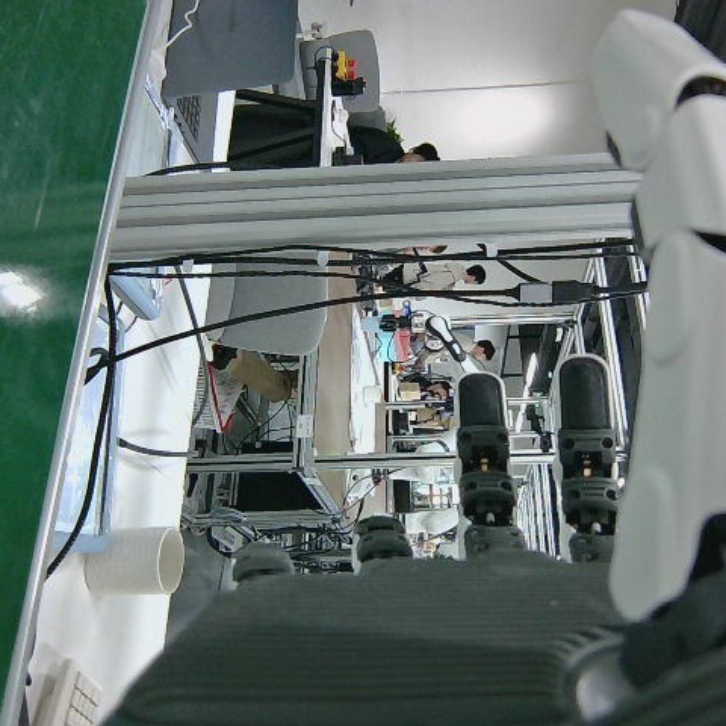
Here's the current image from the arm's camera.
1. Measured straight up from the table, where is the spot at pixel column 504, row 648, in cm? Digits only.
16.7
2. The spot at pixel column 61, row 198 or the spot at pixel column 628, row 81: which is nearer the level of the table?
spot at pixel column 61, row 198
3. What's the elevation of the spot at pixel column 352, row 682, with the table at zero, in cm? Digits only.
15.1
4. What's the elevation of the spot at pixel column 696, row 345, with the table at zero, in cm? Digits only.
19.0
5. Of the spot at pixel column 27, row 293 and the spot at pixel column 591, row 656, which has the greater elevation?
spot at pixel column 591, row 656
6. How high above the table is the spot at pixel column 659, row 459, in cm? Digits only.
18.6
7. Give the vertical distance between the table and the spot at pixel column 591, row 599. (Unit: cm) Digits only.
18.0
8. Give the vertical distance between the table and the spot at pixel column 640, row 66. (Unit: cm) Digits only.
19.0
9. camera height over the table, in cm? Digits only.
15.8
